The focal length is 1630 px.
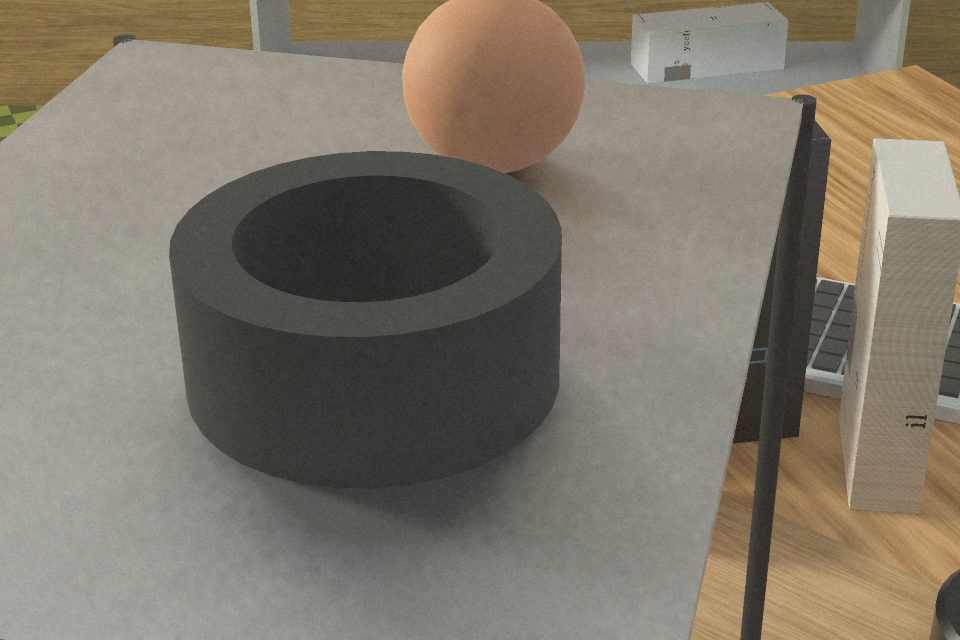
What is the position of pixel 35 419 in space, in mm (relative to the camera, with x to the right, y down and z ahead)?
(-128, 29, 469)

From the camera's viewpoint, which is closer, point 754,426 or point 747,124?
point 747,124

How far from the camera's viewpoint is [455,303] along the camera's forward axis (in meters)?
0.429

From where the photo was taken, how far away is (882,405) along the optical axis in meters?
0.901

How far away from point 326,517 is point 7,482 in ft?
0.294

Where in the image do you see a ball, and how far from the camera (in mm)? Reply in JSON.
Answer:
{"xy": [494, 82], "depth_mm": 561}

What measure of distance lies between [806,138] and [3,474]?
0.360m

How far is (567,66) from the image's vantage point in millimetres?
573

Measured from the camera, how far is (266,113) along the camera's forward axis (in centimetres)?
65.4

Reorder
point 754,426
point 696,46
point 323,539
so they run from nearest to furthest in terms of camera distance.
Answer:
point 323,539 → point 754,426 → point 696,46

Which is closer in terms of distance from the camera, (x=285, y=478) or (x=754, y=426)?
(x=285, y=478)

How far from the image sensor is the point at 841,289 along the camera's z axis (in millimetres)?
1124

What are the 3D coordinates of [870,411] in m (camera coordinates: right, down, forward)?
(0.216, 0.051, 0.904)

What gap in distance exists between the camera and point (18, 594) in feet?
1.325

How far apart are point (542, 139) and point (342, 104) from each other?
0.383 ft

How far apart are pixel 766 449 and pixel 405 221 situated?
30.1cm

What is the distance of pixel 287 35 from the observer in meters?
2.391

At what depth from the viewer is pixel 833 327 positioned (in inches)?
42.57
